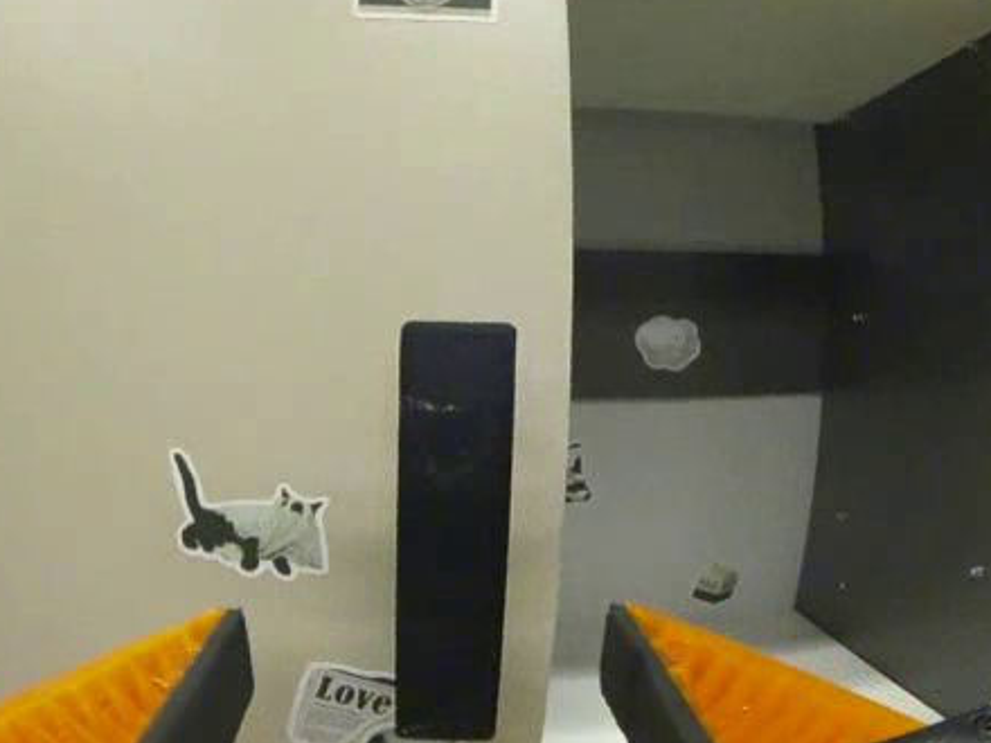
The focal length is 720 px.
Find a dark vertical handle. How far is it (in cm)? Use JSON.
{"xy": [451, 354], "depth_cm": 17.9}
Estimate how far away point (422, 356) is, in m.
0.180
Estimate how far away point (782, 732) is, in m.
0.082
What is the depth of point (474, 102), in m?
0.224
